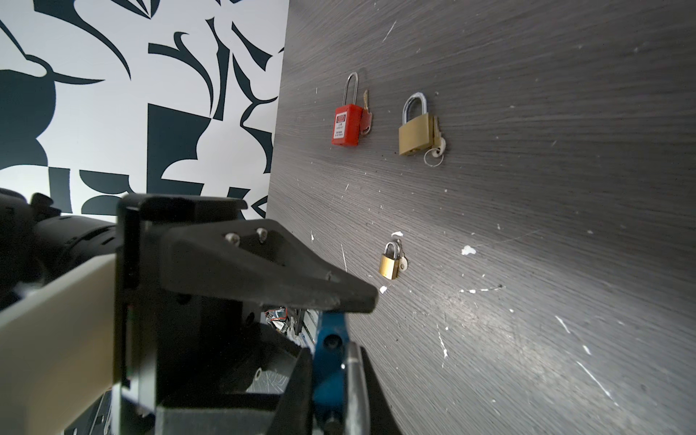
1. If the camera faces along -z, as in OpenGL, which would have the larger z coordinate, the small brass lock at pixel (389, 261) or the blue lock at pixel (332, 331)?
the blue lock
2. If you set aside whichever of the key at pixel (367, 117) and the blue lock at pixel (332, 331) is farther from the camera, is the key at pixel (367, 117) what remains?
no
